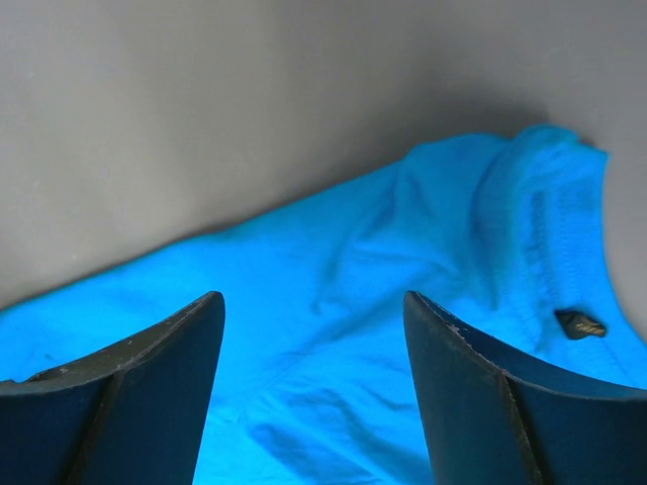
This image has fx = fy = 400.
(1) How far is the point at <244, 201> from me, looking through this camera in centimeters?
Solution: 19.5
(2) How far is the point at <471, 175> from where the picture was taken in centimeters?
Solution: 13.9
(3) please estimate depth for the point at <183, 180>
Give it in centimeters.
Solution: 20.0
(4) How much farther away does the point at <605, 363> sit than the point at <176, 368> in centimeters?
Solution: 7.7
